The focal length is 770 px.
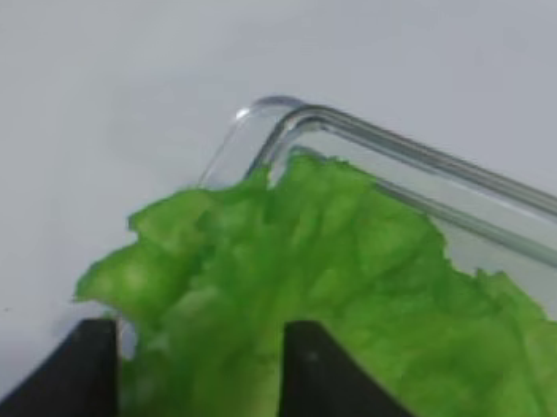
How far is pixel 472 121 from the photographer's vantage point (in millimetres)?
224

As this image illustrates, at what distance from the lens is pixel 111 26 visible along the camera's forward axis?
0.851 feet

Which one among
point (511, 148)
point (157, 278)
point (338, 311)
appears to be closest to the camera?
point (157, 278)

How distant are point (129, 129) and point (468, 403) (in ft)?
0.44

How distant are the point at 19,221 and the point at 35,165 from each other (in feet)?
0.06

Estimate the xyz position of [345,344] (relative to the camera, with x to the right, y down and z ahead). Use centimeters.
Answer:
(1.4, 2.8, 16.1)

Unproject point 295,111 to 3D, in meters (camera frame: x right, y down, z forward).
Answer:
(0.003, -0.019, 0.156)

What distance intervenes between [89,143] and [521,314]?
0.463 feet

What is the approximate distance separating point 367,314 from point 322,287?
0.043ft

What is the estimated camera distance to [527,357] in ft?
0.55

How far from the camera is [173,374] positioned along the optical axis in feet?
0.42

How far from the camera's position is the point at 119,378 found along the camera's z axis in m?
0.12

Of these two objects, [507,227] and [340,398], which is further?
[507,227]

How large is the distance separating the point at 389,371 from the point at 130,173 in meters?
0.11

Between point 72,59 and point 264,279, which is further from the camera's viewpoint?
point 72,59

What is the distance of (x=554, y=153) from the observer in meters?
0.22

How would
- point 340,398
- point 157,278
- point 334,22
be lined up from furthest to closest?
point 334,22 > point 157,278 > point 340,398

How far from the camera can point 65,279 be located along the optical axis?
0.23 metres

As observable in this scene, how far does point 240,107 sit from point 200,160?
21 mm

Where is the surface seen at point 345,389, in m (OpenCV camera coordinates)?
(0.008, 0.022, 0.094)

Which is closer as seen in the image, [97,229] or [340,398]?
[340,398]

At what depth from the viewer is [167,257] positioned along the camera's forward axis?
130 millimetres

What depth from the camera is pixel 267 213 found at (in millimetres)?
145
